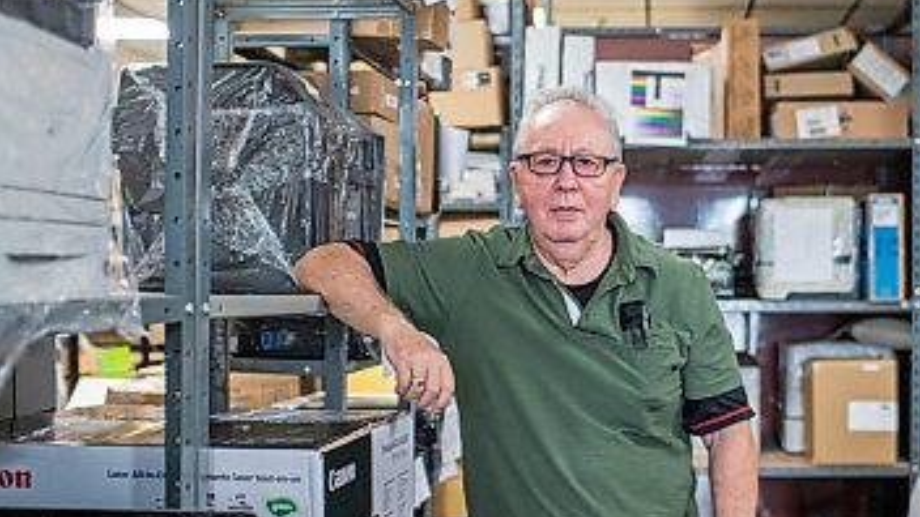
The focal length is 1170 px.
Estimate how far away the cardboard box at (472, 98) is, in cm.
412.9
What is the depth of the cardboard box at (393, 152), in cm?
288.8
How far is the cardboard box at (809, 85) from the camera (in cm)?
412.5
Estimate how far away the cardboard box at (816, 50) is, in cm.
412.1
